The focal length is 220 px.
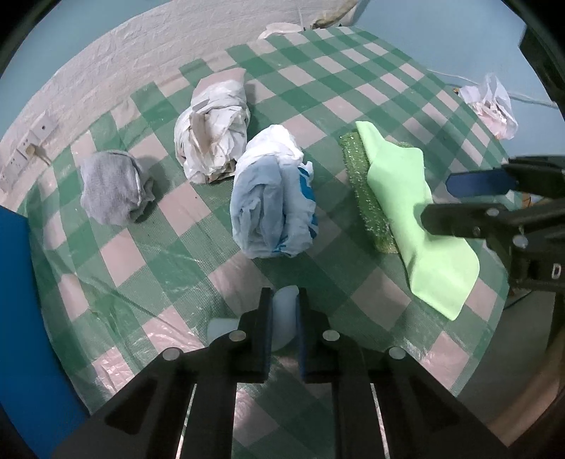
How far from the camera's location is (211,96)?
0.124 m

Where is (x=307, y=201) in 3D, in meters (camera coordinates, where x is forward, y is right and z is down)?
(0.107, 0.013, -0.018)

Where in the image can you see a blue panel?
(13, 317)

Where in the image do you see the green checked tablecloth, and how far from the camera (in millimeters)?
(169,254), 130 millimeters

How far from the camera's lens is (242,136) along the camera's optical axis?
0.432ft

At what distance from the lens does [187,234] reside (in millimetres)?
136

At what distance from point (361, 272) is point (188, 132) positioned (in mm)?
144

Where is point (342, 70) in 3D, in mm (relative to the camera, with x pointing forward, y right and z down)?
(204, 77, -210)

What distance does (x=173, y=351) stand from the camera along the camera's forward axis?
66 mm

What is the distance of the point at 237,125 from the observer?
0.406ft

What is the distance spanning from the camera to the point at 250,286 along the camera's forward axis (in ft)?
0.424

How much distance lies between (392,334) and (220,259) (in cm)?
12.1

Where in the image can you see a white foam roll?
(285, 303)

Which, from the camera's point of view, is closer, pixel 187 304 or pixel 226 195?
pixel 187 304

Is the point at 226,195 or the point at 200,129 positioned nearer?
the point at 200,129

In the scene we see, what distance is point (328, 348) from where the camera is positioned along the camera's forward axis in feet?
0.235

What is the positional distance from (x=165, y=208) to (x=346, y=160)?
145 millimetres

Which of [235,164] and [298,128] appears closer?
[235,164]

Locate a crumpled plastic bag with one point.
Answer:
(491, 105)

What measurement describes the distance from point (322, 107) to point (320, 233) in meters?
0.133

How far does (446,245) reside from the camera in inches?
5.08
